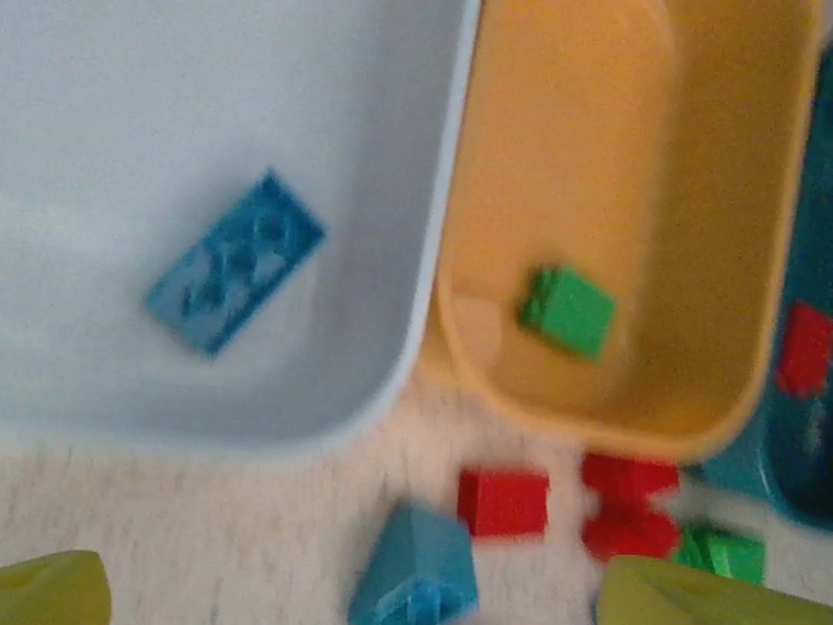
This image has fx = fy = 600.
Measured sideways from the fingers, the position of the white tray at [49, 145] is 10.5 cm to the left.
Along where the gripper points, the separation between its tips and the blue brick at [230, 274] is 13.2 cm.
In the tool frame, the up-or-down offset from the tool line to the white tray is 4.8 cm up.
The small green lego at [566, 309] lies to the gripper's right.
Along the camera's viewing axis, the small green lego at [566, 309] is 26.7 cm out.
The axial distance from the jaws to the white tray is 14.5 cm.
